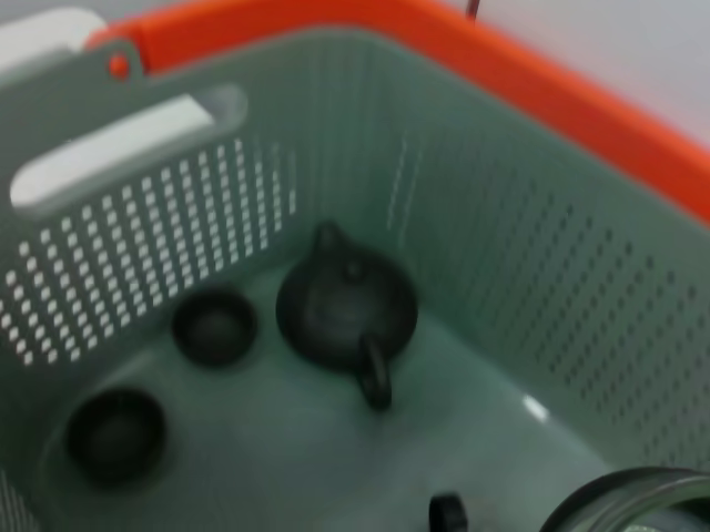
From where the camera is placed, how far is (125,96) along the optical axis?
277 mm

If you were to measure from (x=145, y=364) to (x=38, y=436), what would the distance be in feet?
0.214

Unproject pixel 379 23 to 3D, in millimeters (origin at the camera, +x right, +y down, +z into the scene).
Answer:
(9, -121, 332)

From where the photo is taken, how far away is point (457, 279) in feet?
1.281

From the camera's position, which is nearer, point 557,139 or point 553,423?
point 557,139

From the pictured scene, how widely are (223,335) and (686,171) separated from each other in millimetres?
253

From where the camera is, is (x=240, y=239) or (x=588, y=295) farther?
(x=240, y=239)

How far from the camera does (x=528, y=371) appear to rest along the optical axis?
386 millimetres

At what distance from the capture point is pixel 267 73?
0.323 m

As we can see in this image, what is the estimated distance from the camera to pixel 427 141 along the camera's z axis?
1.145 feet

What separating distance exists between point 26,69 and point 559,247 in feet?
0.782

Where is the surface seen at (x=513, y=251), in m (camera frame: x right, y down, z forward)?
(0.078, -0.010, 0.346)

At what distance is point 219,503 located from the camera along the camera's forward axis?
0.340 meters

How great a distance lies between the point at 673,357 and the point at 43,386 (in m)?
0.306

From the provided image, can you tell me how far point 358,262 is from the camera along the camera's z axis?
388 millimetres

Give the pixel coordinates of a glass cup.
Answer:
(638, 504)

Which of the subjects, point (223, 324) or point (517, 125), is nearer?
point (517, 125)

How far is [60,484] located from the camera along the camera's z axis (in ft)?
1.113
